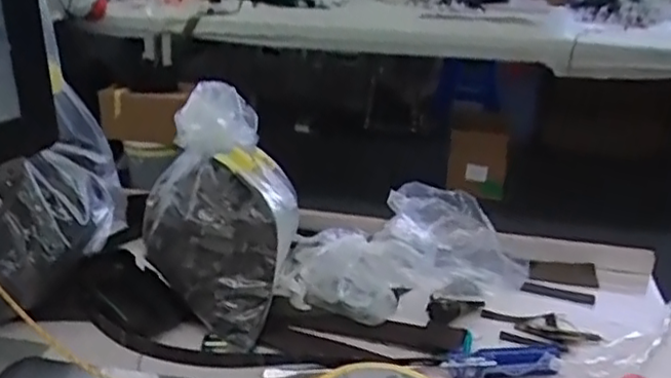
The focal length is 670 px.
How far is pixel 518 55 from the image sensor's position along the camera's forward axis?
273.2cm

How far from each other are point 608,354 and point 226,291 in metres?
0.316

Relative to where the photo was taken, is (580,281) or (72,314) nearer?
(72,314)

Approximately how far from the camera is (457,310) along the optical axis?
0.577 m

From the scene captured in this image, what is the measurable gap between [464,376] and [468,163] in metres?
2.271

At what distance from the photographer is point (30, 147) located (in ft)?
1.502

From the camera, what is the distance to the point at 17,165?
46.1 cm

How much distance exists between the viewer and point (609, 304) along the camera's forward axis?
0.636 meters

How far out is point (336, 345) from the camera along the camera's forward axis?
0.551m

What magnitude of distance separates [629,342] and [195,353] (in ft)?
1.182

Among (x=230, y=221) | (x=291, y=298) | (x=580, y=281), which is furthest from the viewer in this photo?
(x=580, y=281)

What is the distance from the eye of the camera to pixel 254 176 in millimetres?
584

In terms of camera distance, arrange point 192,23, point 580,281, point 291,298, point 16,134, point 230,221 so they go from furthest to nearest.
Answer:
point 192,23, point 580,281, point 291,298, point 230,221, point 16,134

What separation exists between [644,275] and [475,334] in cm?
23.8

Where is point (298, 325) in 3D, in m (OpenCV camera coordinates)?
(-0.032, 0.117, 0.573)

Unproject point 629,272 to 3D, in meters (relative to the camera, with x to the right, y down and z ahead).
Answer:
(0.306, 0.087, 0.697)

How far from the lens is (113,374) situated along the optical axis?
0.487m

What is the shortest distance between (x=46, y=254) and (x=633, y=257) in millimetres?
569

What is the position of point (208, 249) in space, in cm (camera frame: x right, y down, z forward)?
(-10.2, 4.8, 53.7)

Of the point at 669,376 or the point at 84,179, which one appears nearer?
the point at 669,376

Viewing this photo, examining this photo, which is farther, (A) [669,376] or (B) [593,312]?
(B) [593,312]

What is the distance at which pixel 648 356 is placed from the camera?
54.8 centimetres

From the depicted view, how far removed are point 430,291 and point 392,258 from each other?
0.144ft
